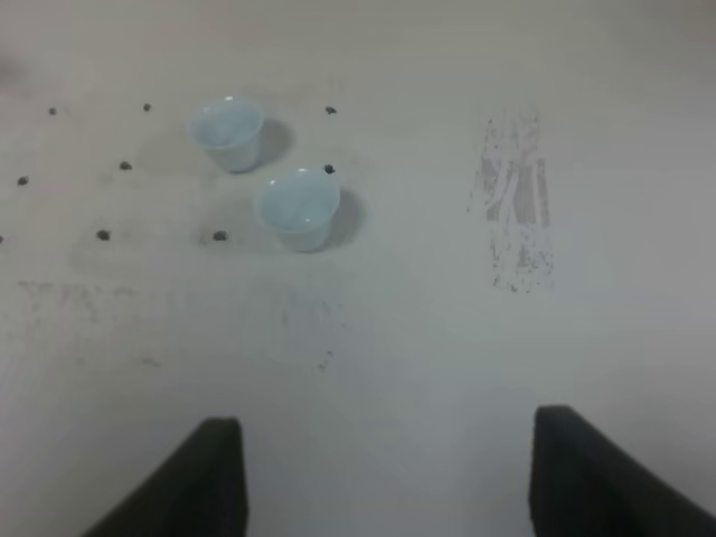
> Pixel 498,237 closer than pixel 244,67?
yes
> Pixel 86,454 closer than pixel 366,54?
yes
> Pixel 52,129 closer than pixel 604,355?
no
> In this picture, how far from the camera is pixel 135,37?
65.3 cm
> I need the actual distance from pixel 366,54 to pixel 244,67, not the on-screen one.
11.0 cm
